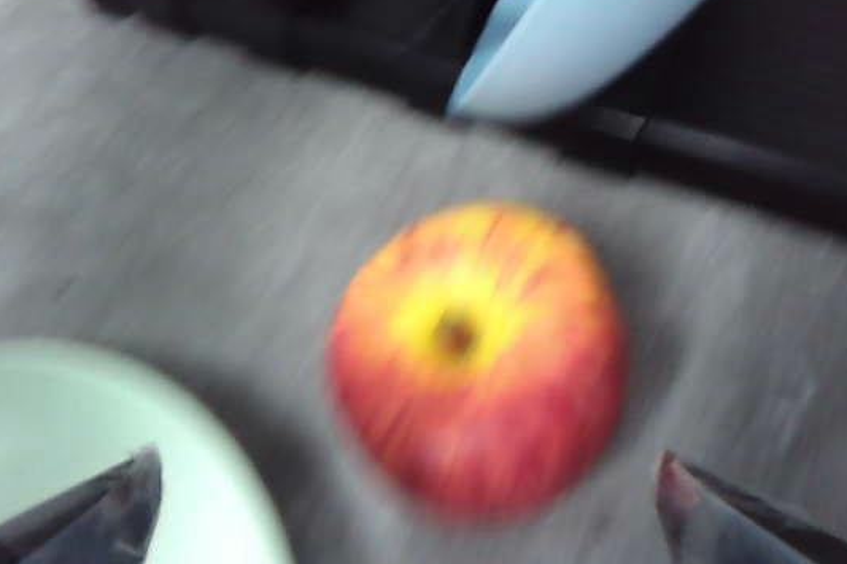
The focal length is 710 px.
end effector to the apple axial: 1 in
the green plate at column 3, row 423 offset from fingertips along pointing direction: 4 in
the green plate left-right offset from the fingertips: left 5 in
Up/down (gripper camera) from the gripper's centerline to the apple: up
